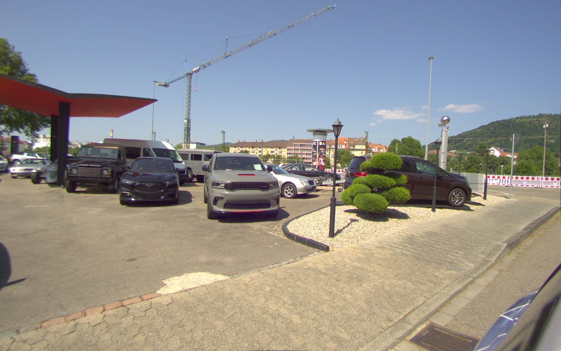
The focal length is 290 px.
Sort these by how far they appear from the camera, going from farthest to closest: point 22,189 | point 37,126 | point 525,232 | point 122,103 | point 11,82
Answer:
point 37,126, point 122,103, point 22,189, point 11,82, point 525,232

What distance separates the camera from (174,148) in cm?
1772

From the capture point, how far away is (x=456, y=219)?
8.00 m

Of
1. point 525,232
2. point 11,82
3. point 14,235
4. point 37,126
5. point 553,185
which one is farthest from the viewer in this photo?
point 37,126

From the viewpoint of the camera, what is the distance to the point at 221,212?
6.99m

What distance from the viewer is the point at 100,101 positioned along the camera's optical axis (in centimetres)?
1334

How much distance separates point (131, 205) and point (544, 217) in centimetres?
1288

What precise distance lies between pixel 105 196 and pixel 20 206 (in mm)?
2652

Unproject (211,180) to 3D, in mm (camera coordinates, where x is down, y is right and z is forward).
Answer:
(201, -1643, 7356)

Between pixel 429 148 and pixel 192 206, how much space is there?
21.0m

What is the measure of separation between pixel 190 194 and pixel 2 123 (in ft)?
133

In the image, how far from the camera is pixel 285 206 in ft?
32.7

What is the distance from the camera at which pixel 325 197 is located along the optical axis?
12.7 meters

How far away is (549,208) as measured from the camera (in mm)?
10838

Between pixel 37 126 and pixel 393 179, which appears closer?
pixel 393 179

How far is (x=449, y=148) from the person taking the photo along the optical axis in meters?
19.0

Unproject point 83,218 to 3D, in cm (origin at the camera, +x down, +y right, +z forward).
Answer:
(111, -478, 716)

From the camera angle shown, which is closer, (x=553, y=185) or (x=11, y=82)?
(x=11, y=82)

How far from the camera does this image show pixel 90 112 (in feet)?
54.7

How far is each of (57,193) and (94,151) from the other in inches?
108

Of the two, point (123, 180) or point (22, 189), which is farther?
point (22, 189)

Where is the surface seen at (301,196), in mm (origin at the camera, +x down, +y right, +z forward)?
(1061, 1148, 13129)

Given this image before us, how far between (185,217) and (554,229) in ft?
31.4
